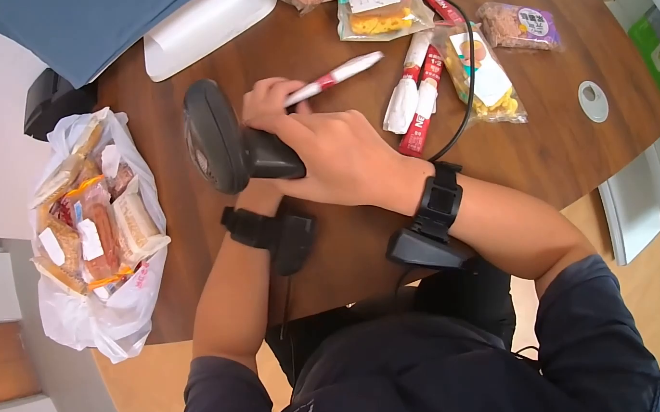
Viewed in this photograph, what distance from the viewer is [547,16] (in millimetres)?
258

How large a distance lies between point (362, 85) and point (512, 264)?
0.267 meters

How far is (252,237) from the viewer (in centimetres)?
30.2

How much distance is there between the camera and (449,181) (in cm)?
24.7

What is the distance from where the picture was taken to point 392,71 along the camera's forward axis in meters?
0.333

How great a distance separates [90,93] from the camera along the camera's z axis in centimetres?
41.8

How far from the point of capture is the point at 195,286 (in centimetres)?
37.0

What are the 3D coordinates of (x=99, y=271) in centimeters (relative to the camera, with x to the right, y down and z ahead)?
(-33.0, 10.4, 32.8)

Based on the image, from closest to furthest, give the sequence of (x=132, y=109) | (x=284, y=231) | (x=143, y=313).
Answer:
(x=284, y=231)
(x=143, y=313)
(x=132, y=109)

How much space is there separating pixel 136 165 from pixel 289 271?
0.931ft

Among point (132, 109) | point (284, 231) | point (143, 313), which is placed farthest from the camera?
point (132, 109)

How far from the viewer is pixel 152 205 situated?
14.97 inches

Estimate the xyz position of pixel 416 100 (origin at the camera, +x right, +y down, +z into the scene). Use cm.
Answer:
(10.0, -11.8, 31.0)

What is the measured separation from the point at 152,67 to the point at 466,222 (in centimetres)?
51.7

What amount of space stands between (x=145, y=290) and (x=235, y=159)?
27.9 cm

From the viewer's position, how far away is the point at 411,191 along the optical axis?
0.819 feet

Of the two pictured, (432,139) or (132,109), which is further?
(132,109)

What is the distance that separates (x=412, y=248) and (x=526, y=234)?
0.112m

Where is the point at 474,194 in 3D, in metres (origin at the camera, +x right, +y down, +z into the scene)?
(0.130, -0.008, 0.244)

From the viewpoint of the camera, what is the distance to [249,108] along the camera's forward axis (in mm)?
325

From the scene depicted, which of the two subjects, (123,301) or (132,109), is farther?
(132,109)

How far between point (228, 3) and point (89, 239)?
41.8 cm
